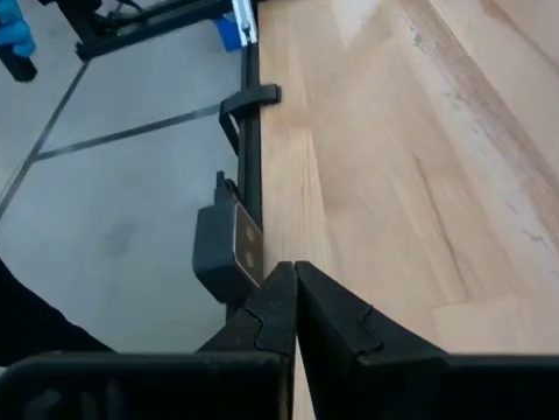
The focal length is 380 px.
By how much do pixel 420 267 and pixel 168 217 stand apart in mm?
1392

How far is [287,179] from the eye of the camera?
29.2 cm

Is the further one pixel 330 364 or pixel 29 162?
pixel 29 162

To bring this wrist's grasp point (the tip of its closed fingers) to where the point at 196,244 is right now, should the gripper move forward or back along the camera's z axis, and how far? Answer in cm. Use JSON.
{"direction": "forward", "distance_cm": 9.6}

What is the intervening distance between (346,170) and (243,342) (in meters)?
0.23

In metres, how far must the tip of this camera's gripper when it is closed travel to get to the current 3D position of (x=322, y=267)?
0.13

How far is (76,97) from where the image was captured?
8.084ft

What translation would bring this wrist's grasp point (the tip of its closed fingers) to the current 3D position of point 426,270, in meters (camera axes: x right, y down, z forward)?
(0.080, 0.015, 0.110)

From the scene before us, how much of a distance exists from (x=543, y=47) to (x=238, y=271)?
30.0 cm

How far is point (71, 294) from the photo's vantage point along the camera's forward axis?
4.558 ft

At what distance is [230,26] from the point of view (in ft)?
6.82

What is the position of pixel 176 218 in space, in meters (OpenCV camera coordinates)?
(-0.418, 0.035, 1.494)

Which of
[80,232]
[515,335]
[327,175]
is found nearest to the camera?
[515,335]

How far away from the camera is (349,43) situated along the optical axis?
387 millimetres

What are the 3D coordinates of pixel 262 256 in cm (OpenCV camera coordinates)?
(-1.1, 2.9, 23.8)

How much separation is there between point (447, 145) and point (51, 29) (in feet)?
14.28

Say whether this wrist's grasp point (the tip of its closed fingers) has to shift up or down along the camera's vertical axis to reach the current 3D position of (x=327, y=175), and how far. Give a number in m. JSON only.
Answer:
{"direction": "up", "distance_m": 0.045}

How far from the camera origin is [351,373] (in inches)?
2.38

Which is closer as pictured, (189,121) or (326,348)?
(326,348)

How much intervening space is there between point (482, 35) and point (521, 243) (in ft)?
0.70

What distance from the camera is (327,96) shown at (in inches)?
13.48

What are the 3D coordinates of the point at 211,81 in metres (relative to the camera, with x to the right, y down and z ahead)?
(-0.385, -0.721, 2.088)

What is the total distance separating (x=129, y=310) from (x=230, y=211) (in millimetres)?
1222

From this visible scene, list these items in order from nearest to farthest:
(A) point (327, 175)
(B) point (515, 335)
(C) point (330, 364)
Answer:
(C) point (330, 364) < (B) point (515, 335) < (A) point (327, 175)

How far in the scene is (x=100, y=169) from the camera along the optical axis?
184.7 cm

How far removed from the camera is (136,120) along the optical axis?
204.9 cm

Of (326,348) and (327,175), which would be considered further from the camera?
(327,175)
